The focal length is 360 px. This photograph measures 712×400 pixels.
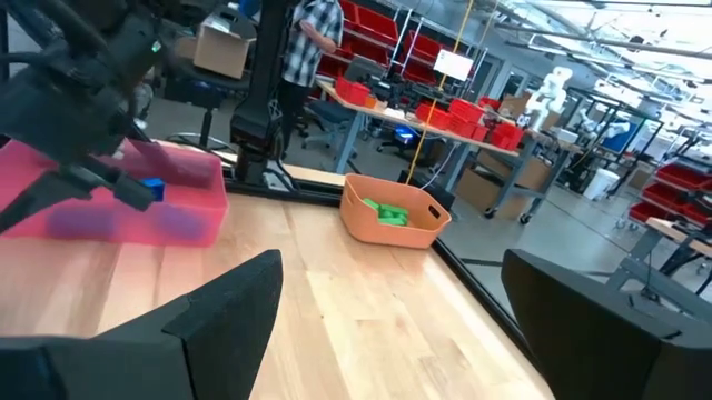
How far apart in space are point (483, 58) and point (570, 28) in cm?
116.8

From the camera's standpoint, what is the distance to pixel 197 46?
6.793ft

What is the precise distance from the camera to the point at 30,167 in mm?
459

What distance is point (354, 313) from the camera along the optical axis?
473mm

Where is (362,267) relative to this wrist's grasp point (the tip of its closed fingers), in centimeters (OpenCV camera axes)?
(-0.4, 8.7, 46.9)

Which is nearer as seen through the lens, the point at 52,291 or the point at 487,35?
the point at 52,291

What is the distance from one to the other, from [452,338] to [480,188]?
3388mm

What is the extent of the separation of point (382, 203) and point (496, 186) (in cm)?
311.2

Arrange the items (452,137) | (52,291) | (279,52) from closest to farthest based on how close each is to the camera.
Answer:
(52,291), (279,52), (452,137)

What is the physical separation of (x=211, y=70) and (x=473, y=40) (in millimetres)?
3856

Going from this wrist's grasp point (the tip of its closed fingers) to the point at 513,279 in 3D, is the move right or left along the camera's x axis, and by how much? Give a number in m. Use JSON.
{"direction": "right", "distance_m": 0.033}

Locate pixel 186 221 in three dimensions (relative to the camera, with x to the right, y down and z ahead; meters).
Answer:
(-0.219, 0.026, 0.456)

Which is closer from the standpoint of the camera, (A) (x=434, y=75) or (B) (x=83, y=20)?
(B) (x=83, y=20)

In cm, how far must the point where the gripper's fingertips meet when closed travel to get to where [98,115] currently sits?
26.6

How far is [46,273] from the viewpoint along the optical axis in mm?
364

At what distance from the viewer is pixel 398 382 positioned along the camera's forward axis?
398mm

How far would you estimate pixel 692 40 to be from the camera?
412.7 centimetres

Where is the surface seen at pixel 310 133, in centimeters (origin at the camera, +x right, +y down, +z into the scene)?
(-50.7, -72.6, 386.4)

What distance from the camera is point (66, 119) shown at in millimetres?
248

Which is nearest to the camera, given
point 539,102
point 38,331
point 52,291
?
point 38,331

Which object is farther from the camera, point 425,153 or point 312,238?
point 425,153

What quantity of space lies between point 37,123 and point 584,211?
19.993 feet

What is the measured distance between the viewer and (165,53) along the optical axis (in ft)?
0.99

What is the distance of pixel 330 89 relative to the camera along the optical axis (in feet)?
8.55

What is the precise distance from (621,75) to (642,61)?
251 millimetres

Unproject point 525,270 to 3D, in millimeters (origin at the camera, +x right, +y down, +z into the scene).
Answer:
(44, 18, 93)

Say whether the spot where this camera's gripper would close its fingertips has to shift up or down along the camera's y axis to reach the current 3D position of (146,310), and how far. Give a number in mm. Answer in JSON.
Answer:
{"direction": "down", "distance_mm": 94}
